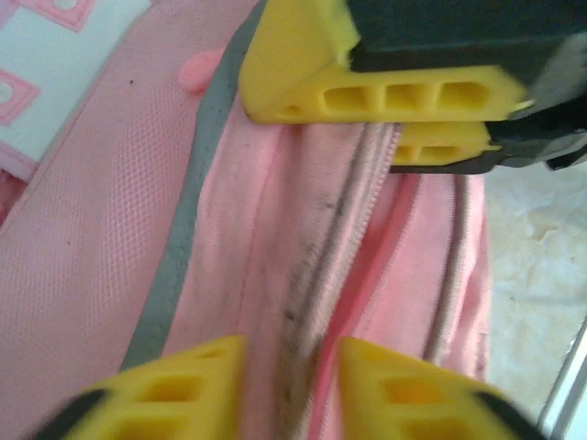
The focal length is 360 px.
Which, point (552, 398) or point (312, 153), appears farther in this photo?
point (552, 398)

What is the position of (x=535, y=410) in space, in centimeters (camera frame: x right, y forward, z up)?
(18.0, 26.2, -14.0)

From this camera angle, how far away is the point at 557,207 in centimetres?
33.6

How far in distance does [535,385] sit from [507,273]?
8.5cm

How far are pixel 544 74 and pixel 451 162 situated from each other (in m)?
0.043

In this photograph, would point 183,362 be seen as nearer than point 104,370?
Yes

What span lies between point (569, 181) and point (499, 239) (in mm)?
120

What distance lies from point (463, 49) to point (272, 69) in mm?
39

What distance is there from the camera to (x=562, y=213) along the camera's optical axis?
336 millimetres

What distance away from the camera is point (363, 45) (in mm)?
64

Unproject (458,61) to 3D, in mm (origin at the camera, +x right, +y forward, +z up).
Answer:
(30, 63, 28)

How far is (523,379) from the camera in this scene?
26.8 centimetres

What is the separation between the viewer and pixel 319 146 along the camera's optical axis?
9.0 centimetres

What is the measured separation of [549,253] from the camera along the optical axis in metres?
0.315

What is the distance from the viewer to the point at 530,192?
0.335 metres

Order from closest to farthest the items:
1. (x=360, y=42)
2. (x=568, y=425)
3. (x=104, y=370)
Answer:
(x=360, y=42), (x=104, y=370), (x=568, y=425)

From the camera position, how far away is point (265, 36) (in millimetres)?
82
